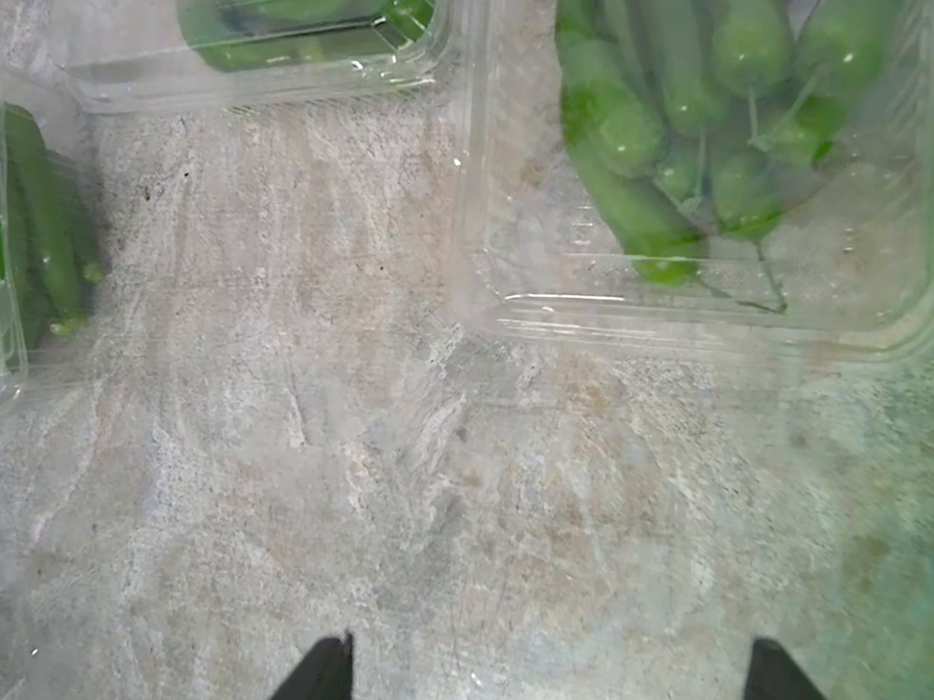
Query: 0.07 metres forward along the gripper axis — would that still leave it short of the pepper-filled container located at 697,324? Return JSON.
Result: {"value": true}
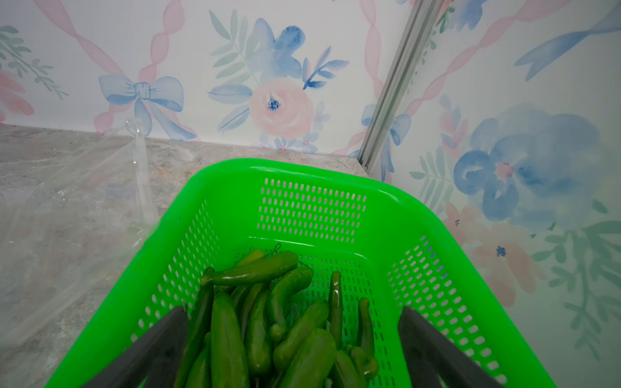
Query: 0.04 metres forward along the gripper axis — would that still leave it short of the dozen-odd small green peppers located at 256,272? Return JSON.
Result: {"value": true}
